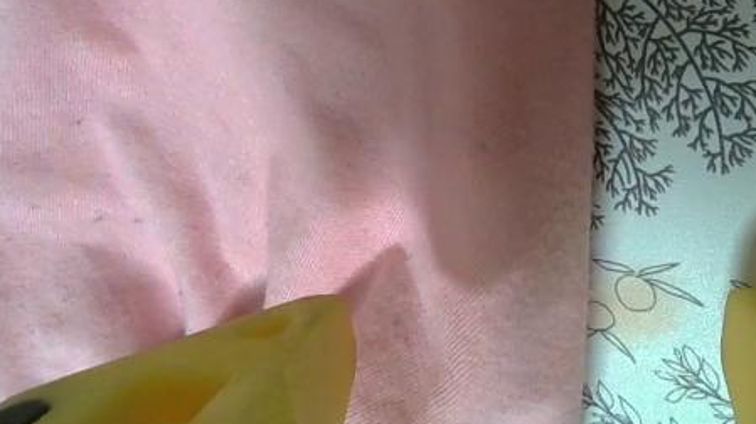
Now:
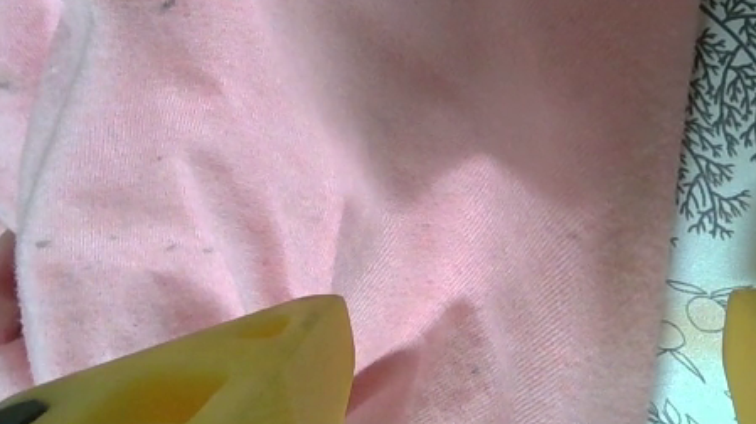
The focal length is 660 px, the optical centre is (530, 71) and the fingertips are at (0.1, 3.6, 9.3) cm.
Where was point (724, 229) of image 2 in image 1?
[649, 206]
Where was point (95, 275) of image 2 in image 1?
[19, 247]
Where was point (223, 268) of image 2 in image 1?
[154, 238]
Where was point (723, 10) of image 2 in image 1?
out of view
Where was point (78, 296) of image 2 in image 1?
[2, 271]
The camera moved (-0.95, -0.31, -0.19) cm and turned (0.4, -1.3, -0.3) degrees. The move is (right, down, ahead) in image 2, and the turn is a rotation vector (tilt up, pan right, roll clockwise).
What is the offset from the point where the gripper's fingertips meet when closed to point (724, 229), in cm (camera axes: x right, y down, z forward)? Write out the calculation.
Match in image 1: (649, 206)
Lens distortion: small
Corrected for the turn = (649, 206) rotated by (-0.4, 1.3, 0.3) degrees = (664, 212)
Disparity in x = 664 - 724 = -60 px
Pixels from centre = 664 - 530 = 134 px
Depth = (focal length · move right - pixels from centre · move ahead) / disparity = (660 · (-0.95) - 134 · (-0.19)) / (-60) = (-627 - (-25.46)) / (-60) = -601.54 / (-60) = 10.0 cm
Right of the camera = (x - centre x) · depth / focal length = (724 - 530) · 10.0 / 660 = 2.9 cm
Down from the camera = (y - centre y) · depth / focal length = (229 - 71) · 10.0 / 660 = 2.4 cm
Offset = (right, down, depth) - fingertips = (2.9, 2.4, 10.0) - (0.1, 3.6, 9.3) = (2.8, -1.2, 0.7) cm
Between the fingers? maybe
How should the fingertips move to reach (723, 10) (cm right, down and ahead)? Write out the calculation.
Match in image 1: out of view, so can't triangulate
Estimated depth ≈ 9.1 cm
Right of the camera = (x - centre x) · depth / focal length = (723 - 530) · 9.1 / 660 = 2.7 cm
Down from the camera = (y - centre y) · depth / focal length = (10 - 71) · 9.1 / 660 = -0.8 cm
Offset = (right, down, depth) - fingertips = (2.7, -0.8, 9.1) - (0.1, 3.6, 9.3) = (2.6, -4.4, -0.2) cm
Between the fingers? no
